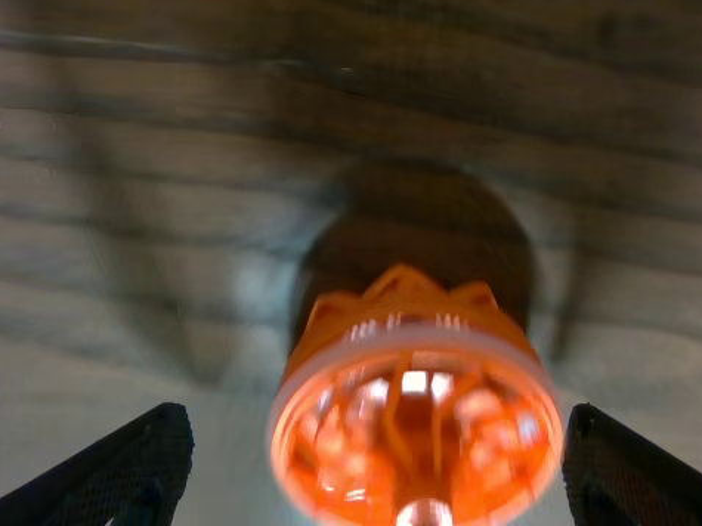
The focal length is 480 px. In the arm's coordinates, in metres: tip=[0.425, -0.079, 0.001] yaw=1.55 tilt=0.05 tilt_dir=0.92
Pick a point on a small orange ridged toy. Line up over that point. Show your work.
Small orange ridged toy: pixel (416, 432)
Spot straight below the gripper: (363, 430)
Gap right in the picture: about 0.008 m
Gap up in the picture: about 0.017 m
Picture right, in the arm's axes = (cos(yaw), sin(yaw)) = (cos(1.55), sin(1.55)) = (0.021, 1.000)
Picture up, in the arm's axes = (-sin(yaw), cos(yaw)) = (-1.000, 0.021)
Move = gap right * picture right + gap up * picture up = 0.008 * (0.021, 1.000) + 0.017 * (-1.000, 0.021) = (-0.017, 0.008) m
Goal = tip + move = (0.425, -0.079) + (-0.017, 0.008) = (0.408, -0.071) m
Length of the move = sqrt((-0.017)^2 + 0.008^2) = 0.019 m
Lined up before the move (within 0.02 m)? 0.019 < 0.02, so yes
